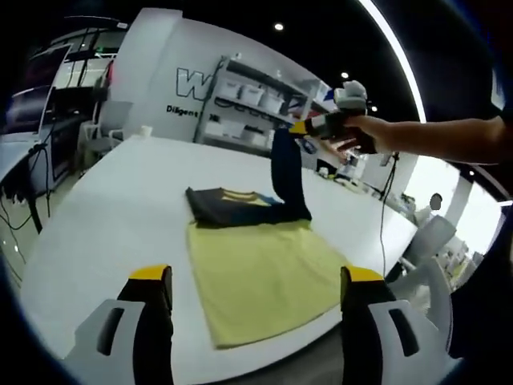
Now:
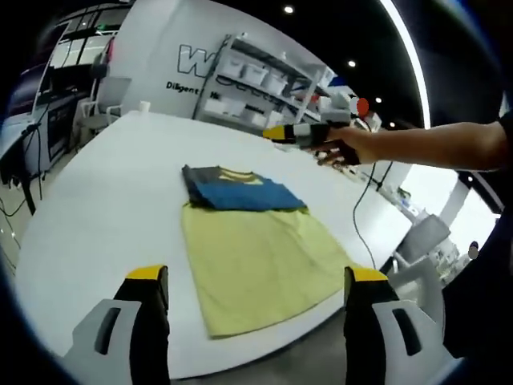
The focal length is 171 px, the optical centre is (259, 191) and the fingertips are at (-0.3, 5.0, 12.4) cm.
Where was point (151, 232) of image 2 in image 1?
[157, 249]
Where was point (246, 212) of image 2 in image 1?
[250, 227]
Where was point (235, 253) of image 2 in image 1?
[239, 267]
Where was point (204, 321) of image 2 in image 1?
[209, 331]
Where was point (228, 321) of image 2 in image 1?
[233, 332]
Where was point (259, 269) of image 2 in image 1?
[263, 282]
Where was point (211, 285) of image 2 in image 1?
[216, 298]
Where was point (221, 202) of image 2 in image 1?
[225, 218]
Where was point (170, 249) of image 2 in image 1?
[176, 265]
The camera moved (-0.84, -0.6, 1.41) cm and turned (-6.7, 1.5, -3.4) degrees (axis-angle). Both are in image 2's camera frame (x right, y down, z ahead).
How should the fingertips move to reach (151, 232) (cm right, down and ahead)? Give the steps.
In image 1: (157, 249)
Lens distortion: too large to triangulate
Estimated depth ≈ 22.3 cm
Right of the camera ≈ -17.1 cm
Down from the camera ≈ 6.3 cm
Offset = (right, down, depth) - fingertips = (-17.1, 6.3, 22.3) - (-0.3, 5.0, 12.4) = (-16.8, 1.3, 9.9) cm
Would closing now pinch that exact spot? no
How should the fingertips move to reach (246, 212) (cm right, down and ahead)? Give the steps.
In image 1: (250, 227)
Lens distortion: small
Without the rotation = (250, 227) rotated by (6.7, -1.5, 3.4) degrees = (244, 206)
Disparity in y = 206 - 212 = -6 px, too small to triangulate
Estimated depth ≈ 37.4 cm
Right of the camera = (x - centre x) · depth / focal length = (246 - 259) · 37.4 / 171 = -2.8 cm
Down from the camera = (y - centre y) · depth / focal length = (212 - 191) · 37.4 / 171 = 4.6 cm
Offset = (right, down, depth) - fingertips = (-2.8, 4.6, 37.4) - (-0.3, 5.0, 12.4) = (-2.5, -0.4, 25.0) cm
Would closing now pinch that exact spot? no
